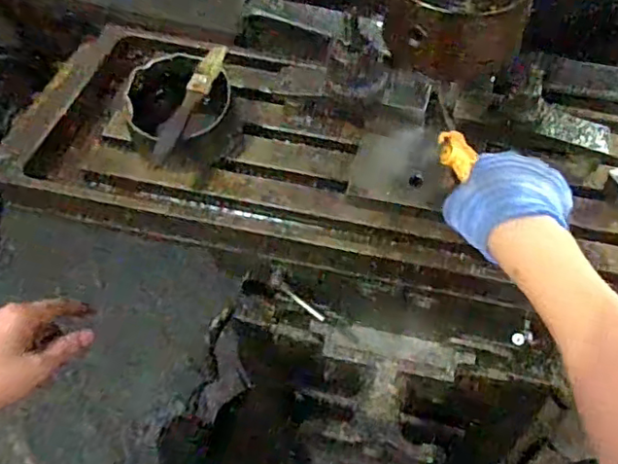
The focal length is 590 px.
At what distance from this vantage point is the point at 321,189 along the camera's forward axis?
59.3 cm

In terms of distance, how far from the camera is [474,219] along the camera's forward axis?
45.2 centimetres

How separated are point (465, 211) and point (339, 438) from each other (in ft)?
1.085

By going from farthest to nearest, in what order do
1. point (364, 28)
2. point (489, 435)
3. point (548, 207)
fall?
1. point (489, 435)
2. point (364, 28)
3. point (548, 207)

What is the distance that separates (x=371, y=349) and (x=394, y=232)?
0.179 meters

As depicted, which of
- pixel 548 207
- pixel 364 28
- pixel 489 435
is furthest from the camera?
pixel 489 435

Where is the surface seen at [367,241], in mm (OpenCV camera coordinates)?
(58, 9, 565)

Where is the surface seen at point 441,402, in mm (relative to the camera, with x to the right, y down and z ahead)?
(151, 190, 663)

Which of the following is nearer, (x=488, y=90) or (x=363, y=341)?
(x=488, y=90)

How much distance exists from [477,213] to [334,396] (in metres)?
0.315

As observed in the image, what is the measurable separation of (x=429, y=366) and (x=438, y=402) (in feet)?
0.131

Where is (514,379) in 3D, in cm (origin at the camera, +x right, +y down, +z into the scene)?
(22.9, 16.4, 64.1)

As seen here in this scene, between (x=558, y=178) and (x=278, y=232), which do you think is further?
(x=278, y=232)

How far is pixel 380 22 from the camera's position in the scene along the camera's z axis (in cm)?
55.2

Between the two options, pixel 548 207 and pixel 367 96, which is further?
pixel 367 96

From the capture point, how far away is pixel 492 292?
547 mm

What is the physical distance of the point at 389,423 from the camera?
66.9cm

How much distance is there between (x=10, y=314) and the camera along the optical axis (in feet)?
1.581

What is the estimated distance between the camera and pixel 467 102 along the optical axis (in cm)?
57.4

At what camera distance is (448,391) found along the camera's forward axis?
66.3cm

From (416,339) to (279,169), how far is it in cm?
24.7

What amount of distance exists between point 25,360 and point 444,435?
41.8 cm

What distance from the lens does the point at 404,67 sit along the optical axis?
57.2 cm
